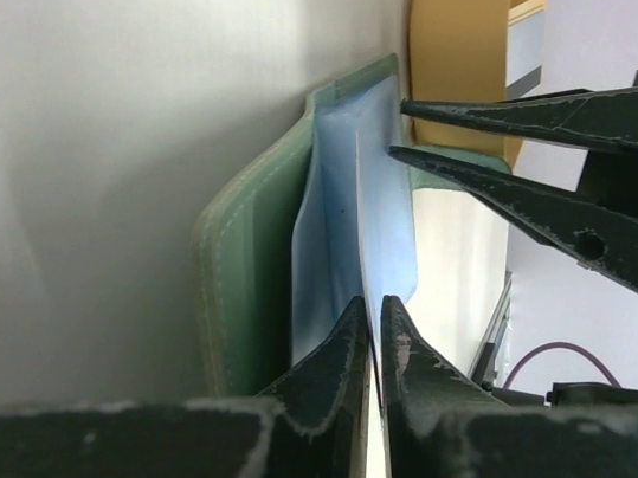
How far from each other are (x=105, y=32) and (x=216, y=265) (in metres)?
0.046

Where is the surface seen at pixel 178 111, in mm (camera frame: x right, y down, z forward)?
(-27, -25, 104)

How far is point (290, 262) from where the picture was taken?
5.44 inches

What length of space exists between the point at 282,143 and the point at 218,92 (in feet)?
0.083

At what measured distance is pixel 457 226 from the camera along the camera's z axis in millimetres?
348

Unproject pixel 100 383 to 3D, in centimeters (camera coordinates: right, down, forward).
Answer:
(-3.8, 2.5, 9.4)

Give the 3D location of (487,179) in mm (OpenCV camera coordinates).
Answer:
(55, -19, 160)

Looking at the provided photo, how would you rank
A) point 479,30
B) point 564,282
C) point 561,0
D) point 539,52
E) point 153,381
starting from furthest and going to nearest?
point 564,282 > point 561,0 > point 539,52 > point 479,30 > point 153,381

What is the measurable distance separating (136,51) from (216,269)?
0.043 meters

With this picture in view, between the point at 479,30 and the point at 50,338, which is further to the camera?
the point at 479,30

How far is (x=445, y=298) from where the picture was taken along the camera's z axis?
1.115ft

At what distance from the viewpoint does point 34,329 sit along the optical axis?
8.2 centimetres

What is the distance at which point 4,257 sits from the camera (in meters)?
0.077

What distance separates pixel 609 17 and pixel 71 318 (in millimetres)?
688

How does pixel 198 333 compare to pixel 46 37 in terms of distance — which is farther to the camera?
pixel 198 333

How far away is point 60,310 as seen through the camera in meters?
0.086

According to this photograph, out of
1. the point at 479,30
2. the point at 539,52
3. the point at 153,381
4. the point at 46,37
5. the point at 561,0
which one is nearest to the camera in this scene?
the point at 46,37

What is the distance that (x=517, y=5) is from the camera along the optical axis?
295mm

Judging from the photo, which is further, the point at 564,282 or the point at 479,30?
the point at 564,282

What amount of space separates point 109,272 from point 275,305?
47 millimetres

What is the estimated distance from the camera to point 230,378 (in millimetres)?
114

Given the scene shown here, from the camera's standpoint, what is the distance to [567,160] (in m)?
0.641

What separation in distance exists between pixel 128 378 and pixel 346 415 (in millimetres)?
49
